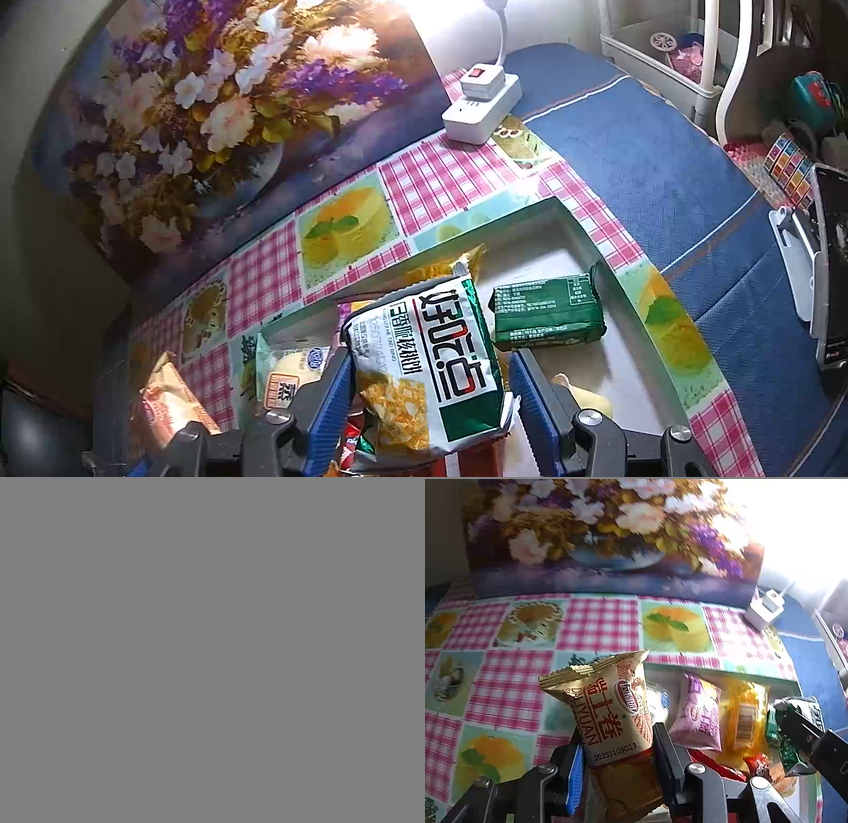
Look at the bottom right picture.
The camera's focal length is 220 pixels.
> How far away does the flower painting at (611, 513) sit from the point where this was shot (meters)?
roughly 0.30 m
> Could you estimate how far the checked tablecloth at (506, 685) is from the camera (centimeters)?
roughly 26 cm
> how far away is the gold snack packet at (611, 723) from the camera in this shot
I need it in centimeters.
roughly 10 cm
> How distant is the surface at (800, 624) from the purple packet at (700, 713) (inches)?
roughly 17 in
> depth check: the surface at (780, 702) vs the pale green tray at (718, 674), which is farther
the pale green tray at (718, 674)
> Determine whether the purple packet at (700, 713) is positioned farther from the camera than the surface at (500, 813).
yep
